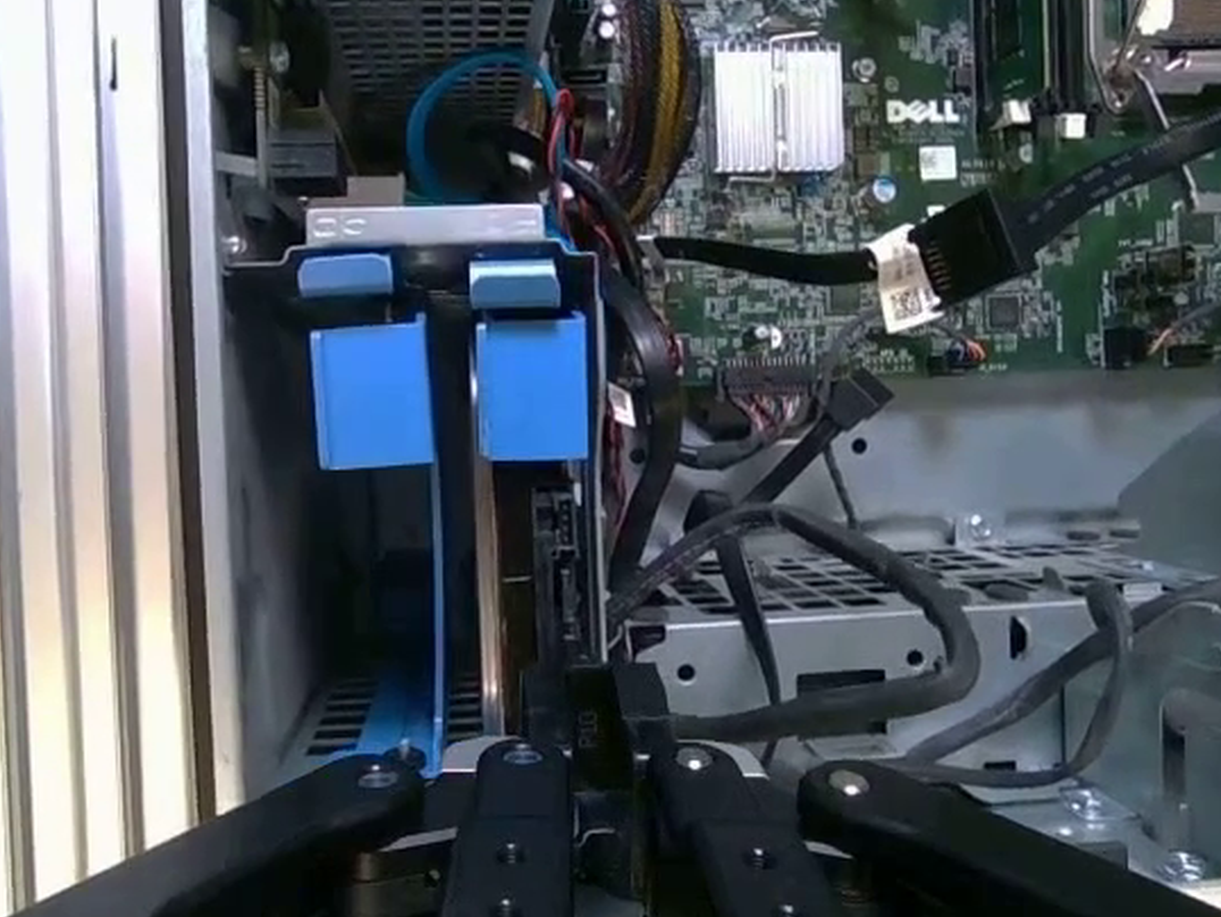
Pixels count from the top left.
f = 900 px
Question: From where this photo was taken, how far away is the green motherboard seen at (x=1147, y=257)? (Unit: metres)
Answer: 0.315 metres

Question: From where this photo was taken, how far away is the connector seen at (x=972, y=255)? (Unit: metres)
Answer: 0.133 metres

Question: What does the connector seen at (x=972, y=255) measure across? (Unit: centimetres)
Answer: 1.5 centimetres

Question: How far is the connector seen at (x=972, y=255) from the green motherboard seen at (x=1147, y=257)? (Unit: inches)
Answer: 9.5 inches

